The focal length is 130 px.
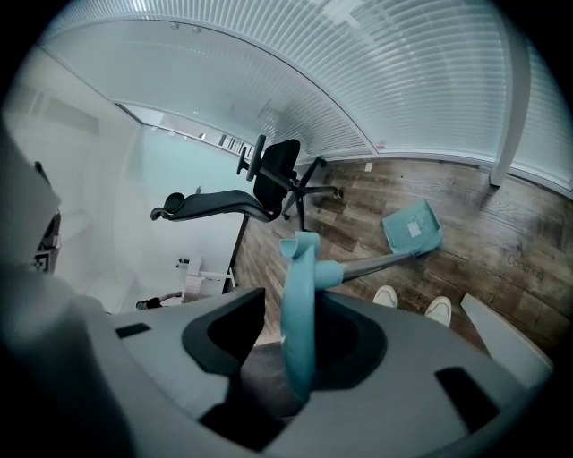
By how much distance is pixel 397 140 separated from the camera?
1.625 feet

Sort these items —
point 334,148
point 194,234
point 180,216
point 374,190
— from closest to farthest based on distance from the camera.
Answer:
1. point 180,216
2. point 374,190
3. point 334,148
4. point 194,234

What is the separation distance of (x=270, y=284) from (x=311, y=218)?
78.9 cm

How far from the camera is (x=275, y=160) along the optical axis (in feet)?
2.608

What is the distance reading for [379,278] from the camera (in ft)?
1.806

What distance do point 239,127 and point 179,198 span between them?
751 mm

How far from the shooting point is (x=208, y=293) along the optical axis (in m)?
2.267

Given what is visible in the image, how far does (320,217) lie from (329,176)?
33.6 cm

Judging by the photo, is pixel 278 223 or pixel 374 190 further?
pixel 278 223

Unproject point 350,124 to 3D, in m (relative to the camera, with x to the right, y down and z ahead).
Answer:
(0.310, -0.486, 0.536)

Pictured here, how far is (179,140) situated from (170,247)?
1.693m

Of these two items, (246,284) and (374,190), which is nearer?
(374,190)

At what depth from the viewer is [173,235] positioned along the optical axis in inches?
71.43

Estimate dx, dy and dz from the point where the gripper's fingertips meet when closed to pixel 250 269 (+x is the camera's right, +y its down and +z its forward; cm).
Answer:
(-50.9, 58.7, 169.0)

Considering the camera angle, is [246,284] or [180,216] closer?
[180,216]

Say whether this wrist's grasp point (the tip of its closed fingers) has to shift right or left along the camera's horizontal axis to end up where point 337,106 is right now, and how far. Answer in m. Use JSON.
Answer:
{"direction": "right", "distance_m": 0.226}

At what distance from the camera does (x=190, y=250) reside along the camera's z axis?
2.003 metres

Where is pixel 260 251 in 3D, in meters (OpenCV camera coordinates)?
(-0.328, 0.348, 1.650)

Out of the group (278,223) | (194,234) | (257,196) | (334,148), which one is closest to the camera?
(334,148)

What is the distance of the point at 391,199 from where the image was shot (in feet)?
1.916

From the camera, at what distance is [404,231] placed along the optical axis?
49.8 centimetres

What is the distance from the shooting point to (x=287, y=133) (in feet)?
2.928

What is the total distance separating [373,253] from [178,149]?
255.2 centimetres

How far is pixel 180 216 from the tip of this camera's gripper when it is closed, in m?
0.717

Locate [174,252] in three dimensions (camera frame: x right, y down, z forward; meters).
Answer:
(-1.918, 0.488, 1.874)

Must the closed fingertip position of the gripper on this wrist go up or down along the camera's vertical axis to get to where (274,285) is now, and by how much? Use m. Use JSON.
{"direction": "down", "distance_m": 0.548}

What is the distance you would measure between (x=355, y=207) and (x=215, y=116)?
1.266 m
